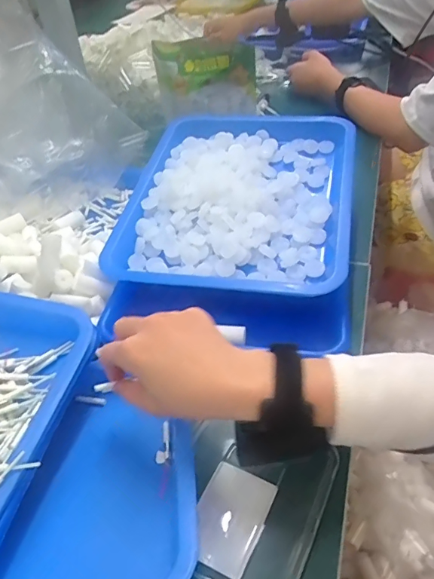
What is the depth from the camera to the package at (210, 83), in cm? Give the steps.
Edges: (156, 78), (255, 78)
Real size across the view: about 15.8 cm
Size in the image = 255 - 156 = 99 px
Focal length: about 460 px
Distance = focal length * real size / size in the image = 460 * 15.8 / 99 = 73.4 cm
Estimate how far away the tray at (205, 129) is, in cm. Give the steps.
Edges: (100, 254), (349, 254)
Real size across the view: about 30.7 cm
Size in the image = 349 - 100 = 249 px
Distance = focal length * real size / size in the image = 460 * 30.7 / 249 = 56.7 cm
